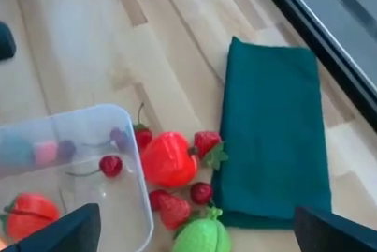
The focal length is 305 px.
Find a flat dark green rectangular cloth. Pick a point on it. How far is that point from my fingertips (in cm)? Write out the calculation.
Where the fingertips would meet: pixel (207, 217), depth ≈ 10.9 cm
Flat dark green rectangular cloth: pixel (275, 129), depth ≈ 34.8 cm
Ahead = object depth - fingertip depth = 34.8 - 10.9 = 23.9 cm
Right of the fingertips ≈ 10.1 cm
Down from the fingertips ≈ -6.1 cm
Distance = √(ahead² + right² + down²) = √(23.9² + 10.1² + (-6.1)²) = 26.7 cm
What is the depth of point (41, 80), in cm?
39.0
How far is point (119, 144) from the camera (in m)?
0.334
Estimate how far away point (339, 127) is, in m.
0.356
